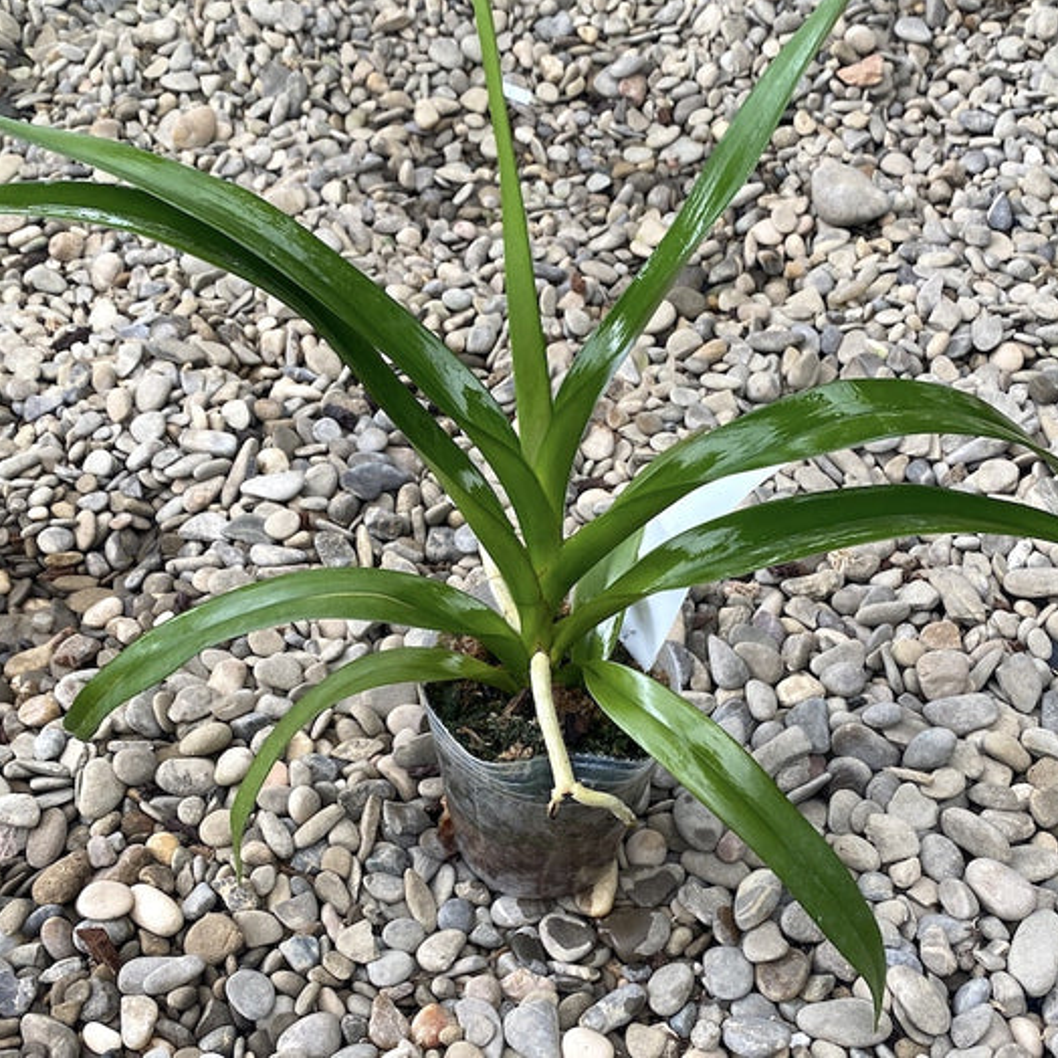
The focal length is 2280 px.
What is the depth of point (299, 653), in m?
1.183
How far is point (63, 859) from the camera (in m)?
1.085
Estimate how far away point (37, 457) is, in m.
1.290
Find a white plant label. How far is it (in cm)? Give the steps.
Location: (661, 530)
Edge pixels: (628, 651), (744, 471)
Span in the image = √((744 − 628)² + (651 − 471)²) = 214 px
True span ≈ 9.4 cm
Depth = focal length × true span / span in the image = 2280 × 9.4 / 214 = 100.1 cm
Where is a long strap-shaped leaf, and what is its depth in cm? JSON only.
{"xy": [719, 176], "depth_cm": 98.4}
